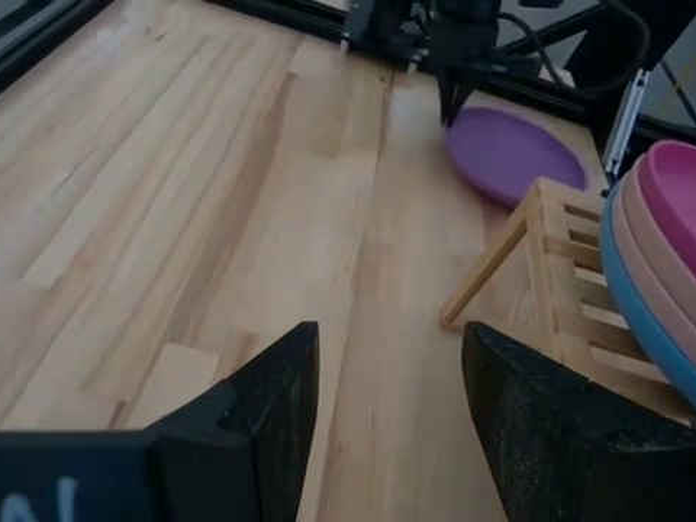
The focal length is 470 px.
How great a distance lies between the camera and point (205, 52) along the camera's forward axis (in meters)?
0.606

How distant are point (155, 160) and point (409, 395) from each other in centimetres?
33.0

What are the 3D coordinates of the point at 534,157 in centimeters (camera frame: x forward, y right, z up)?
(63.1, 25.2, 14.0)

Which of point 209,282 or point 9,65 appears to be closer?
point 209,282

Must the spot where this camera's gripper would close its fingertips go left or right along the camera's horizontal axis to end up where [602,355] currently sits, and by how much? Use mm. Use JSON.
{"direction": "right", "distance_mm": 120}

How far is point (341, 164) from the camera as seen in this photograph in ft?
1.754

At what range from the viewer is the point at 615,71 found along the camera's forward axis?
0.728m

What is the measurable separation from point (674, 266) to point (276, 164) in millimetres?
396

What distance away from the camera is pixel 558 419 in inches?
2.58

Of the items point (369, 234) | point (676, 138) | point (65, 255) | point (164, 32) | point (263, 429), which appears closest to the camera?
point (263, 429)

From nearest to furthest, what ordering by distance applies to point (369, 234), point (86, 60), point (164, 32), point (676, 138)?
point (369, 234) → point (86, 60) → point (164, 32) → point (676, 138)

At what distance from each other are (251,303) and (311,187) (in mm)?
161

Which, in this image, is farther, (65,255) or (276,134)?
(276,134)

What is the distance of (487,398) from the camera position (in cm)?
9.0

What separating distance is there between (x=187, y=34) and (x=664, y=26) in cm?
65.4

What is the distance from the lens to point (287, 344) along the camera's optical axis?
91 millimetres

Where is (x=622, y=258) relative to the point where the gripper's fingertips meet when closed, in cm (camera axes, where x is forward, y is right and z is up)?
(11.1, 11.9, 2.1)

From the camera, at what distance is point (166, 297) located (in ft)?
1.235

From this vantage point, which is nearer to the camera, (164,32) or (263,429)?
(263,429)

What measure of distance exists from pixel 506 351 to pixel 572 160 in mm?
626

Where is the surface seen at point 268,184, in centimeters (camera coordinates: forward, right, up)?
(48.5, -8.1, 7.8)

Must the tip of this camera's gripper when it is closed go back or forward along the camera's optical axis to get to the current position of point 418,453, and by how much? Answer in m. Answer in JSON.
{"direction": "forward", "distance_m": 0.240}

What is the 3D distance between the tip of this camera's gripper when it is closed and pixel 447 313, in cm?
31.9

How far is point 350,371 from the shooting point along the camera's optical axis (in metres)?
0.377

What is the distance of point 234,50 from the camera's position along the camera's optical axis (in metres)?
0.628

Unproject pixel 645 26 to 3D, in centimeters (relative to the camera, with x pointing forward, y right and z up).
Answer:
(64.6, 41.6, 32.7)

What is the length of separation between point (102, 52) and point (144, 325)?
37.8cm
